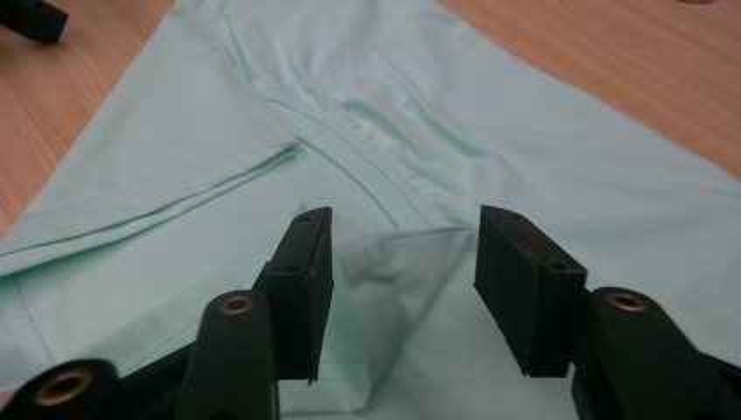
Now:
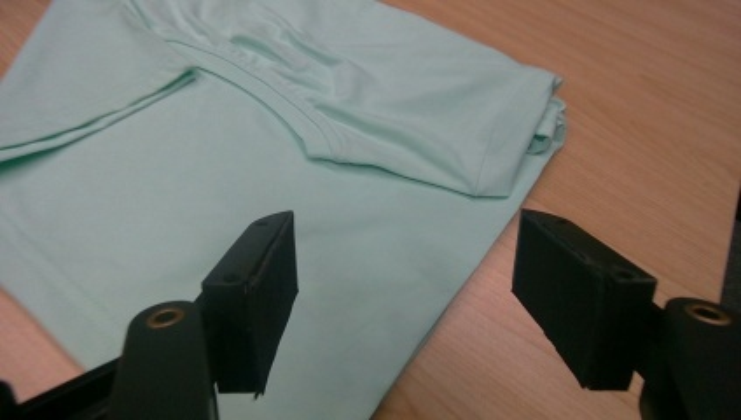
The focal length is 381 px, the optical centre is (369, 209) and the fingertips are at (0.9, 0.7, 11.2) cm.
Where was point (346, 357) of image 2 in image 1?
out of view
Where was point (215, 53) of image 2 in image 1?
[323, 122]
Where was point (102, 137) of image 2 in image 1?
[173, 227]
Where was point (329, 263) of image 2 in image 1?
out of view
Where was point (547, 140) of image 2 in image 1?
out of view
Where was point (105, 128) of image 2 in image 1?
[179, 216]
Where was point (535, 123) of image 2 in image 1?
out of view
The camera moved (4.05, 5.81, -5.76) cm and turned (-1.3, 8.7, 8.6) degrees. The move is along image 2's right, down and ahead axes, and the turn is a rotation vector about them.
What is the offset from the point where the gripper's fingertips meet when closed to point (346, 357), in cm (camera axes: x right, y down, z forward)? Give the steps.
Match in image 1: out of view, so can't triangulate
Depth by eye ≈ 16.0 cm
Right of the camera = (x − centre x) × depth / focal length = (346 − 369) × 16.0 / 381 = -1.0 cm
Down from the camera = (y − centre y) × depth / focal length = (357 − 209) × 16.0 / 381 = 6.2 cm
Offset = (right, down, depth) − fingertips = (-1.0, 6.2, 16.0) − (0.9, 0.7, 11.2) = (-1.9, 5.5, 4.8) cm
Would the fingertips close on that exact spot? no
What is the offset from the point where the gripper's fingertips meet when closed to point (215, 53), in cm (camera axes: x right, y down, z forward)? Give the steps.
Match in image 1: (323, 122)
Lens distortion: small
Without the rotation = (323, 122) rotated by (1.3, -8.7, -8.6) degrees = (249, 122)
Shift in y = 122 − 53 = 69 px
Pixels from centre = 122 − 209 = -87 px
Depth = (focal length × move down − pixels from centre × move ahead) / shift = (381 × 5.81 − (-87) × (-5.76)) / 69 = (2213.61 − 501.12) / 69 = 1712.49 / 69 = 24.8 cm
Right of the camera = (x − centre x) × depth / focal length = (215 − 369) × 24.8 / 381 = -10.0 cm
Down from the camera = (y − centre y) × depth / focal length = (53 − 209) × 24.8 / 381 = -10.2 cm
Offset = (right, down, depth) − fingertips = (-10.0, -10.2, 24.8) − (0.9, 0.7, 11.2) = (-10.9, -10.9, 13.6) cm
Would the fingertips close on that exact spot? no
